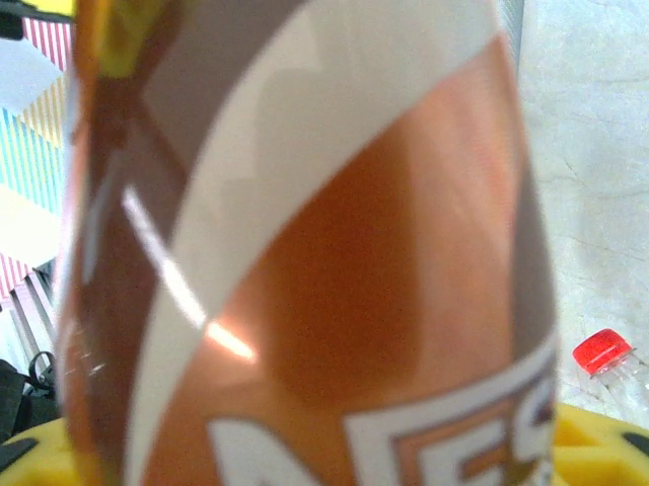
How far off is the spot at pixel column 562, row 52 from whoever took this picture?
42.5 cm.

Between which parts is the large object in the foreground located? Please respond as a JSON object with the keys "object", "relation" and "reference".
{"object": "brown and orange container", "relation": "between", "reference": "yellow gripper fingers"}

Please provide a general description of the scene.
A glossy container in brown, cream and orange with large pale lettering fills most of the view, with yellow gripper parts visible at the lower edges. To the right is a pale, faintly veined surface bearing a small item with a red top and a clear lower part. Striped, multicoloured panels and some dark items appear along the left side.

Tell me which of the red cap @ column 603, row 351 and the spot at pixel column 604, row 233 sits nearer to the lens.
The red cap @ column 603, row 351.

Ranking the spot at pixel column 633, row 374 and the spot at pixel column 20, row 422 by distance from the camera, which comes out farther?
The spot at pixel column 20, row 422.

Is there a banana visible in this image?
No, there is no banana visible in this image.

